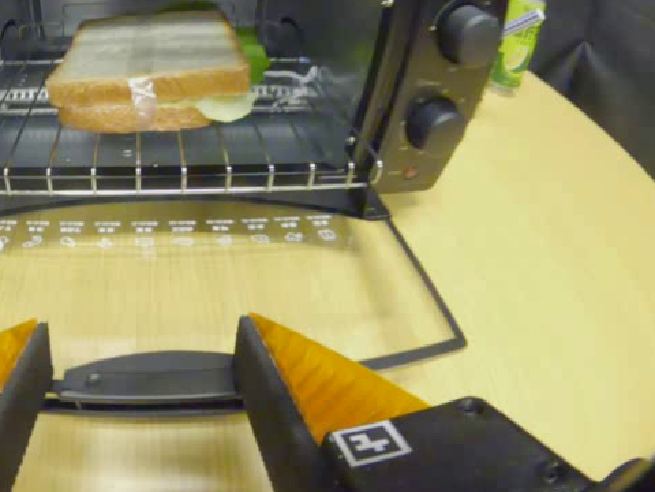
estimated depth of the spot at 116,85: 17.4 cm
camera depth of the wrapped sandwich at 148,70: 18.1 cm
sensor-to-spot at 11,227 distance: 21.3 cm
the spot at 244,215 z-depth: 27.6 cm
